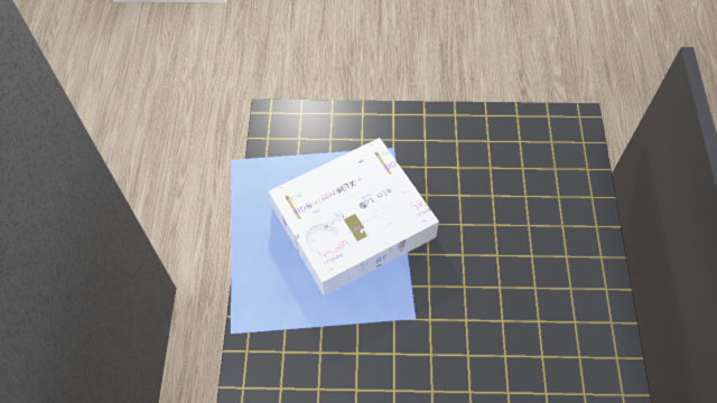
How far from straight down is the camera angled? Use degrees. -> 30 degrees
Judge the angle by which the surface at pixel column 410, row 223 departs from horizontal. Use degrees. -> 0 degrees
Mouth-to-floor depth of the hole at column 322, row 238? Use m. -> 0.006 m
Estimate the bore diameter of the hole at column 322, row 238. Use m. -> 0.050 m
